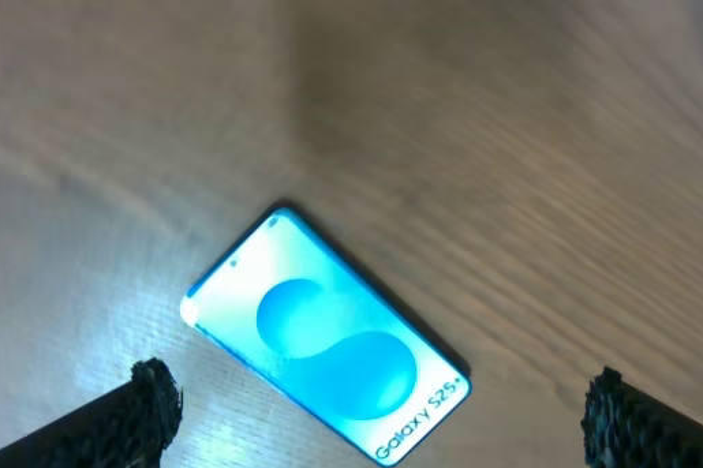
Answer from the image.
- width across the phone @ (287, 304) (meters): 0.079
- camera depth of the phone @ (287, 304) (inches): 9.2
